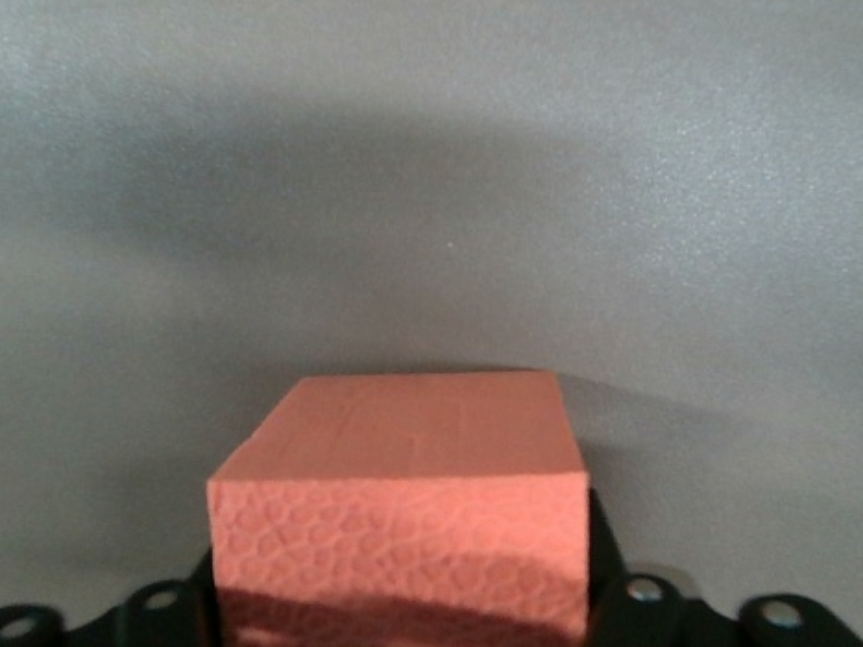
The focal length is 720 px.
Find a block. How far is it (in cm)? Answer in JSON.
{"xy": [401, 516], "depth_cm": 11.2}
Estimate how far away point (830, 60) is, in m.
0.160
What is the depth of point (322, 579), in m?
0.113
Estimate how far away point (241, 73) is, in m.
0.166
